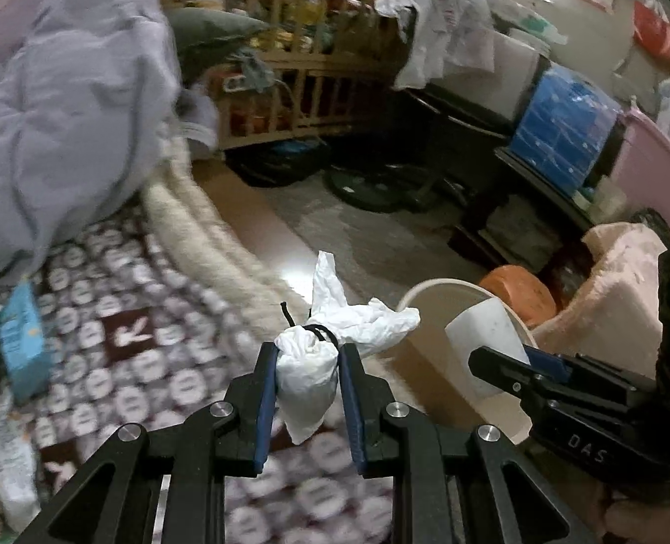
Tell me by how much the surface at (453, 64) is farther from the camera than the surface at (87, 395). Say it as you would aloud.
sixty-eight centimetres
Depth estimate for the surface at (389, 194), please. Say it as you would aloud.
one hundred twenty-three centimetres
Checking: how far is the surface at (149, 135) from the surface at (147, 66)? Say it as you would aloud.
seven centimetres
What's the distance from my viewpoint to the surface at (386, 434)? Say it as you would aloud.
seven centimetres
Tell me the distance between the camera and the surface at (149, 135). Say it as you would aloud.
twenty-three centimetres
